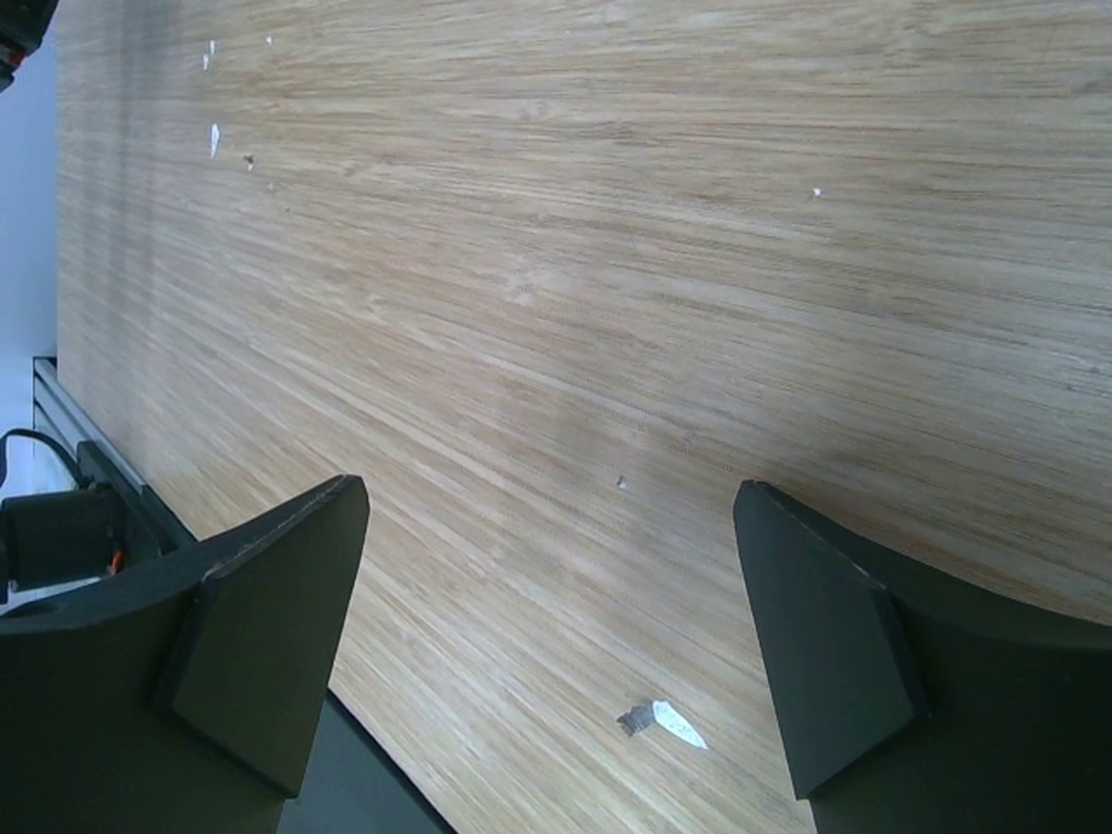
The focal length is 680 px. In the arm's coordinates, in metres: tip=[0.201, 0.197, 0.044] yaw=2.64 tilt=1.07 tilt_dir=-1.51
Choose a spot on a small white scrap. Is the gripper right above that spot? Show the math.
Small white scrap: pixel (669, 720)
Going straight down, the gripper lands at: (639, 484)
Offset right in the picture ≈ 0.010 m
Offset up in the picture ≈ -0.060 m
Picture right, in the arm's axes = (cos(yaw), sin(yaw)) = (cos(2.64), sin(2.64)) = (-0.877, 0.481)
Picture up, in the arm's axes = (-sin(yaw), cos(yaw)) = (-0.481, -0.877)
Move = offset right × picture right + offset up × picture up = 0.010 × (-0.877, 0.481) + (-0.060) × (-0.481, -0.877) = (0.020, 0.057) m
New position = tip + move = (0.201, 0.197) + (0.020, 0.057) = (0.221, 0.254) m
Distance to move = √(0.020² + 0.057²) = 0.060 m
Lined up (within 0.02 m)? 0.060 ≥ 0.02, so no
